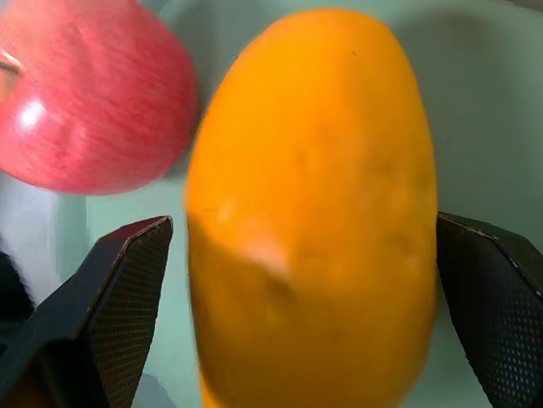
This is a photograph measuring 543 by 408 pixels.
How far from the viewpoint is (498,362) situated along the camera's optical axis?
0.234 feet

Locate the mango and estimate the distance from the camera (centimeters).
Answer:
[315, 216], 6.6 centimeters

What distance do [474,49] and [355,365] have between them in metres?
0.090

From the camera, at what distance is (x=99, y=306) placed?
6.1cm

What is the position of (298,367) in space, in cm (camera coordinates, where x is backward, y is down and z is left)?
(-6.7, 2.8, -0.5)

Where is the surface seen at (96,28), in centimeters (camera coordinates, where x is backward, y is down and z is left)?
(-10.7, -5.1, 5.1)

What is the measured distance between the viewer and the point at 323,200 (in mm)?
66

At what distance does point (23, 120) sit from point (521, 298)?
130 mm

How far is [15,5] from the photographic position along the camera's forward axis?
0.370 feet

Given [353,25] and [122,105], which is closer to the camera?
[353,25]

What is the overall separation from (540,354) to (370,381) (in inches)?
1.07

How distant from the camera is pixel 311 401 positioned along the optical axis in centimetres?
6.8

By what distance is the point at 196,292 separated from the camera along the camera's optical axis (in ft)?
0.264

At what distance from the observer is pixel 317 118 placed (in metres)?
0.069

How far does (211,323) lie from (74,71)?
0.082m

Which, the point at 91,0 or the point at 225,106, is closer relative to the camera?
the point at 225,106

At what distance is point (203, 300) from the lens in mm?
77
